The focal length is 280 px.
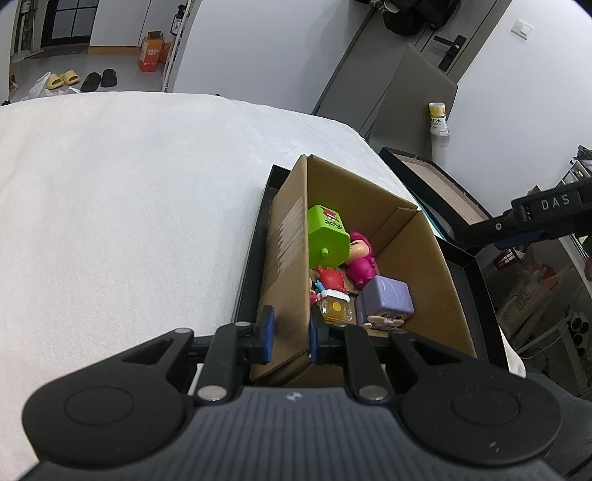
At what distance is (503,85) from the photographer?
2.224 ft

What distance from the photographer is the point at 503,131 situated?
0.73 metres

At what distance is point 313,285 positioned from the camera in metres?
0.25

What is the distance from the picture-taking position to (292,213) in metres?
0.21

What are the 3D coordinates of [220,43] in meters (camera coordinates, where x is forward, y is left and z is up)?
(1.078, 0.362, 1.015)

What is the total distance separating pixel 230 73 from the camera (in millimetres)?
1241

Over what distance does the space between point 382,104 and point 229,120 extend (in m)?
0.53

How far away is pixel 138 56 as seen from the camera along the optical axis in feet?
5.26

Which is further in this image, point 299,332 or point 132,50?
point 132,50

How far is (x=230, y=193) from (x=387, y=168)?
407mm

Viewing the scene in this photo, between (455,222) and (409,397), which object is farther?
(455,222)

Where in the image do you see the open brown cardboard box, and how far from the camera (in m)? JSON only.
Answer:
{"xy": [289, 236], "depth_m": 0.194}

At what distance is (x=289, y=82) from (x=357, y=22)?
1.860 feet

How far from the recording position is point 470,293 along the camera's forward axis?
1.366 feet

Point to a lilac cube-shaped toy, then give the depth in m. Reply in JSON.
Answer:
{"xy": [384, 300], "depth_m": 0.240}

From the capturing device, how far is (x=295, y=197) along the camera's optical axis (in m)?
0.21

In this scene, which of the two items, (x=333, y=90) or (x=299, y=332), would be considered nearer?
(x=299, y=332)

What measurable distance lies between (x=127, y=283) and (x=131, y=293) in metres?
0.01

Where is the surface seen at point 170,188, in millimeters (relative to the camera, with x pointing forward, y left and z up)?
(298, 144, 69)
